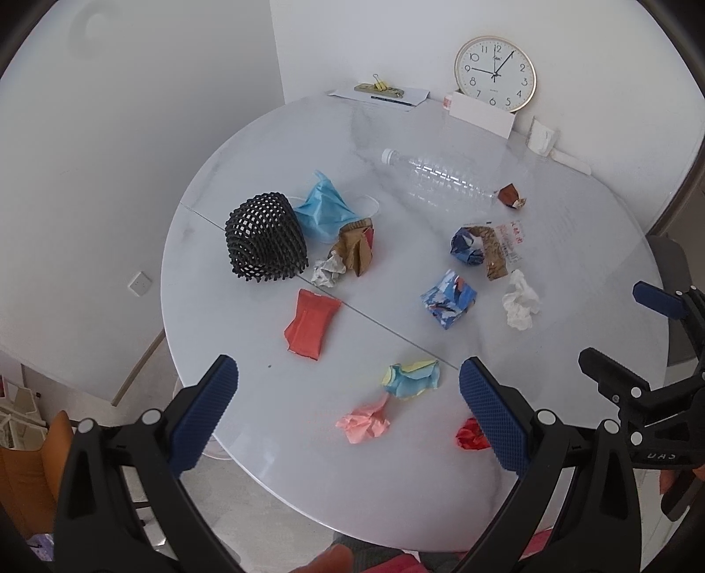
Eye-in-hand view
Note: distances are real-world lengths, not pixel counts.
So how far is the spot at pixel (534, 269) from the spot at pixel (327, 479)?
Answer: 42.8 centimetres
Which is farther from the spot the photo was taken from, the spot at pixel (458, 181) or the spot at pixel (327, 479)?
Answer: the spot at pixel (458, 181)
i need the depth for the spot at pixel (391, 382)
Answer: 28.4 centimetres
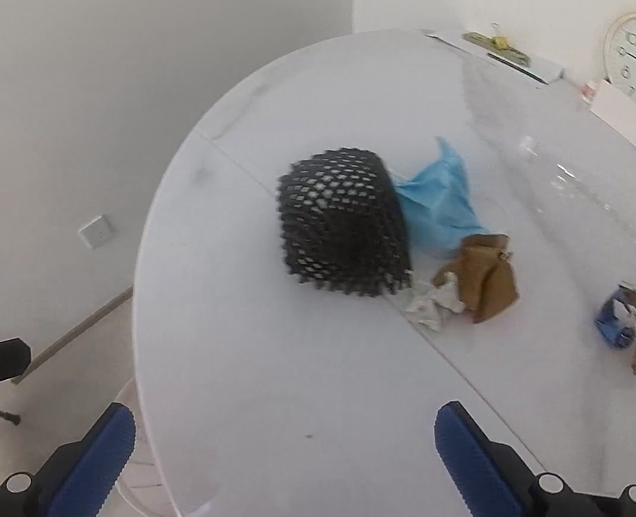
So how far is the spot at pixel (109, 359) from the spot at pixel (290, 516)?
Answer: 109.6 centimetres
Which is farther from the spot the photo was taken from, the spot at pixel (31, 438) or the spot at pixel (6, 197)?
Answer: the spot at pixel (31, 438)
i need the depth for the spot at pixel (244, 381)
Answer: 26.5 centimetres
